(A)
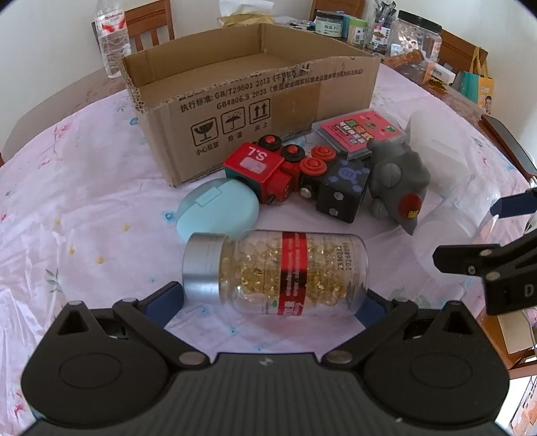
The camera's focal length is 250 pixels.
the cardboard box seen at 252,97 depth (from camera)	6.7 inches
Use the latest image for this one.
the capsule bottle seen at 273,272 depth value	4.5 inches
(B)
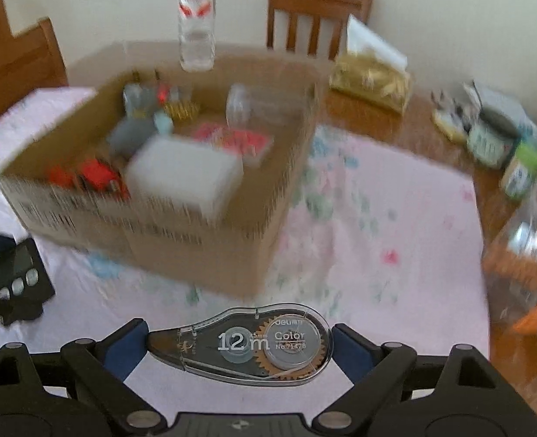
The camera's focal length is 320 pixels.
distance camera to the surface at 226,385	7.6 inches
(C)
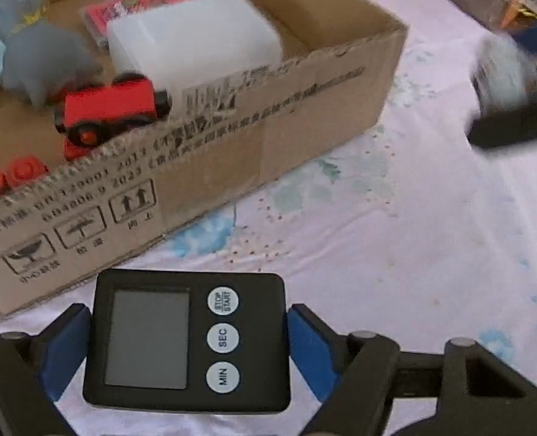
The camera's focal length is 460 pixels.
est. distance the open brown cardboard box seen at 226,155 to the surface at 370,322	4.1 inches
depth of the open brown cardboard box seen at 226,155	7.7 inches
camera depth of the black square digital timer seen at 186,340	5.6 inches
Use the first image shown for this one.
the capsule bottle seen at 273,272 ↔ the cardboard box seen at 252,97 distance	5.1 inches
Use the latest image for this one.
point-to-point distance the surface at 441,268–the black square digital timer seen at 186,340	6.0 inches
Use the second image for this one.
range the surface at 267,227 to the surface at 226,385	4.2 inches
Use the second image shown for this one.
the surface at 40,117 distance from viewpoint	16.3 inches
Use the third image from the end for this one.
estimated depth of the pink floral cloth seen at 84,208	7.1 inches
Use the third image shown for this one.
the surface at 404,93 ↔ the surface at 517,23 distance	9.4 inches
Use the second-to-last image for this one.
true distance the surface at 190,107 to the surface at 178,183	6.8 inches
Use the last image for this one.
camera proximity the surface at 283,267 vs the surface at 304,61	the surface at 304,61
